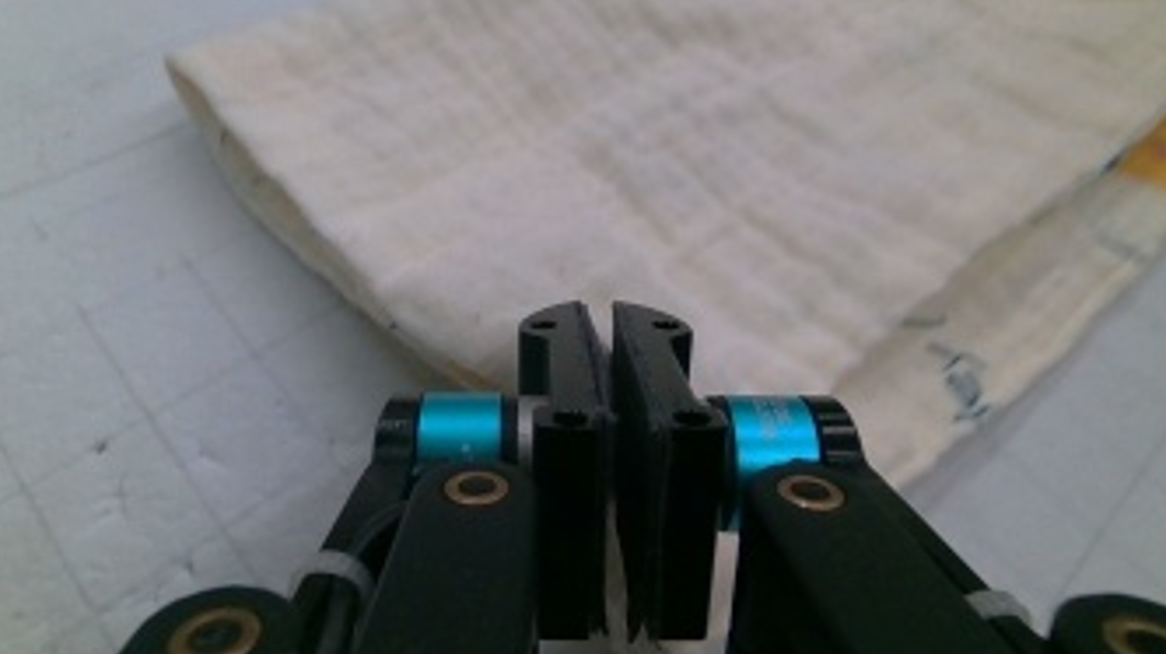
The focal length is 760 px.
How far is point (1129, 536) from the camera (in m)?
0.138
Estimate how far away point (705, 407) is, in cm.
7.8
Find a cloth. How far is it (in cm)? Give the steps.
Pixel: (719, 117)
Edge pixels: (218, 155), (1115, 155)
Size in the image = 1115 - 218 = 897 px
Physical size ≈ 20.6 cm
Depth = focal length * physical size / size in the image = 760 * 20.6 / 897 = 17.5 cm
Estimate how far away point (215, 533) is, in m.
0.115
